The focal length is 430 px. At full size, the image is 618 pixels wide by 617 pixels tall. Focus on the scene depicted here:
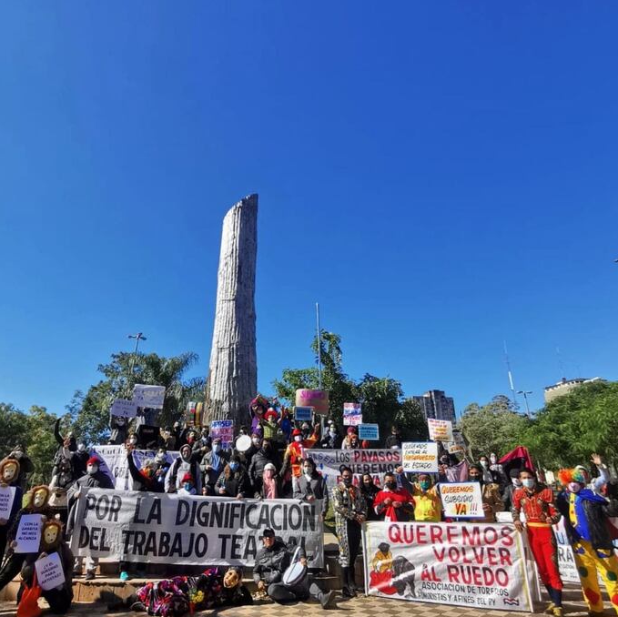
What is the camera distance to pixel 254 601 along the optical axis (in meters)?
6.04

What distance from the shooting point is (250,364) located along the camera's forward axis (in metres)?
11.6

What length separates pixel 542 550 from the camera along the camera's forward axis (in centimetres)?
572

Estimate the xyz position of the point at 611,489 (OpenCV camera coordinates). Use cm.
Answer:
(444, 266, 634)

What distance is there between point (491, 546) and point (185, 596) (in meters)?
4.21

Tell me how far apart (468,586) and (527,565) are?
2.81 feet

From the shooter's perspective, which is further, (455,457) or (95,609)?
(455,457)

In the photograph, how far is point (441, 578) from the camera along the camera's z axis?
243 inches

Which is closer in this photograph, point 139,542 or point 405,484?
point 139,542

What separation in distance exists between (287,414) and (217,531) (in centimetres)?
611

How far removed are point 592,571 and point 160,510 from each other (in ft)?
20.2

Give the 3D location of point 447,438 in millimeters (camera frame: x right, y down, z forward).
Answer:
(4204, 3964, 13062)

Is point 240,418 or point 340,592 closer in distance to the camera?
point 340,592

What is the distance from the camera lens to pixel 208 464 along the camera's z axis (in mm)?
8303

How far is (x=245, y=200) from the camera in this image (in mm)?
13202

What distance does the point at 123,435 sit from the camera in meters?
12.4

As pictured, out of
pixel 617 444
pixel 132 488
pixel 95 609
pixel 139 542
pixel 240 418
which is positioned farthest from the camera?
pixel 617 444

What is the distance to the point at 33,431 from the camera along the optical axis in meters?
38.9

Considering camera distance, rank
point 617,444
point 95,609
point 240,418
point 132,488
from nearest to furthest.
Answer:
point 95,609 < point 132,488 < point 240,418 < point 617,444

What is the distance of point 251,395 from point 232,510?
4.56 metres

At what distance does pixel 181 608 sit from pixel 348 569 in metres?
2.59

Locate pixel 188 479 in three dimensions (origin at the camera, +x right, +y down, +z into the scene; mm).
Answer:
(-2169, 3082, 7684)

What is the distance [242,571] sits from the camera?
6669mm
